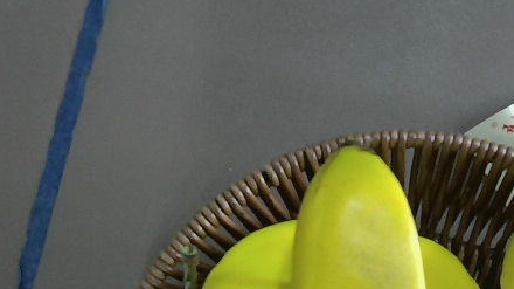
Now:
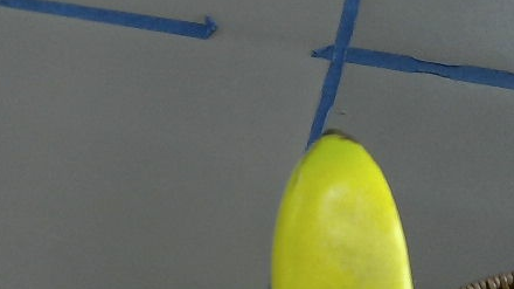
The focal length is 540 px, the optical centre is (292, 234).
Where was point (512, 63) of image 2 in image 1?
out of view
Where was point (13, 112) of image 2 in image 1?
out of view
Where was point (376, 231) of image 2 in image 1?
moved
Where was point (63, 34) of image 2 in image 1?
out of view
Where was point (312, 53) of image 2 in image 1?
out of view
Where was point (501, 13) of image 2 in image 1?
out of view
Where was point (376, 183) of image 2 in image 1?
moved
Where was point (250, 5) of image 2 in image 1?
out of view
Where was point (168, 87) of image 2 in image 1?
out of view
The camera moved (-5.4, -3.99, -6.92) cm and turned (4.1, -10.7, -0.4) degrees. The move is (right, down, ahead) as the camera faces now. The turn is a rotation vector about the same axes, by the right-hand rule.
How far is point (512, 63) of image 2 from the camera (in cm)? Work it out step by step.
In image 1: out of view, so can't triangulate
Depth by eye ≈ 32.0 cm
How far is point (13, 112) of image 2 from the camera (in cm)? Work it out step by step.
In image 1: out of view, so can't triangulate
Depth by eye ≈ 39.6 cm
